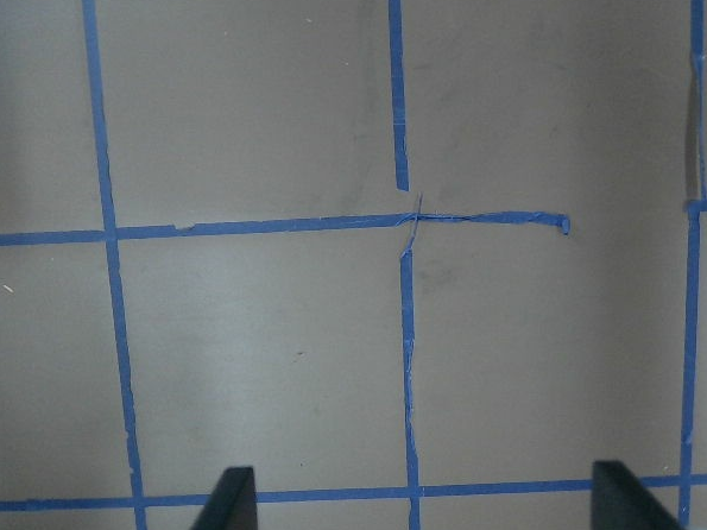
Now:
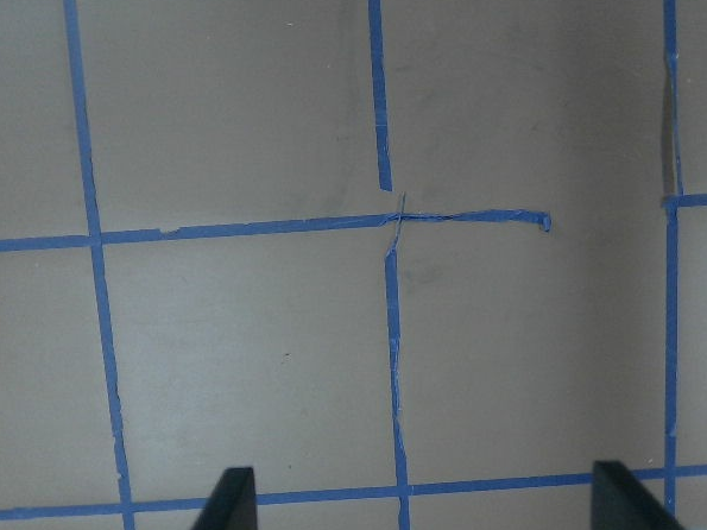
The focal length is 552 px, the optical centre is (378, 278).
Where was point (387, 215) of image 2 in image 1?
[404, 215]
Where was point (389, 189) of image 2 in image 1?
[406, 189]
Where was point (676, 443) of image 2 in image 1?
[692, 451]
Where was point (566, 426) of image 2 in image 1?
[580, 431]
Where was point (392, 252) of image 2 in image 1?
[408, 252]
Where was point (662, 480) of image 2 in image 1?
[677, 488]
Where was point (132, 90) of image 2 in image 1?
[149, 85]
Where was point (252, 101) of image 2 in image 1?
[269, 98]
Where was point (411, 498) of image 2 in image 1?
[422, 499]
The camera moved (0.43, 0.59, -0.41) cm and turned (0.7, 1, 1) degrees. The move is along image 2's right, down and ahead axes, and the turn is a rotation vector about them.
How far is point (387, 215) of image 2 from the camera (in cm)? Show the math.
Match in image 1: (404, 215)
Lens distortion: small
With the camera's turn undone = (404, 215) rotated by (-0.7, -1, -1) degrees = (393, 222)
Parallax in y = 222 - 215 = 7 px, too small to triangulate
Depth ≈ 45.9 cm
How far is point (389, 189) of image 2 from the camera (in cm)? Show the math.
Match in image 1: (406, 189)
Lens distortion: small
With the camera's turn undone = (406, 189) rotated by (-0.7, -1, -1) degrees = (395, 196)
Parallax in y = 196 - 189 = 7 px, too small to triangulate
Depth ≈ 45.6 cm
